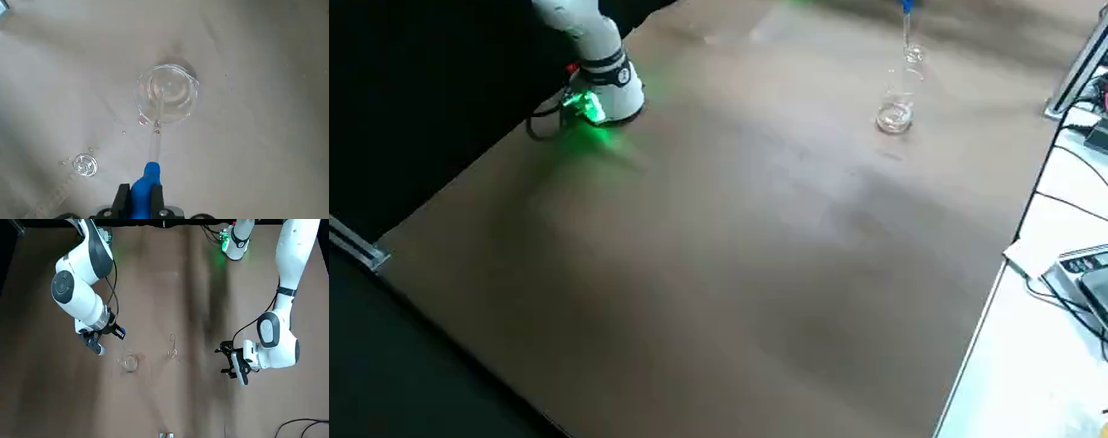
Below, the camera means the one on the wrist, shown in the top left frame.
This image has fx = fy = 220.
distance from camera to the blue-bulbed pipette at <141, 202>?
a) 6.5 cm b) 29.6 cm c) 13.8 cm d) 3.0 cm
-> c) 13.8 cm
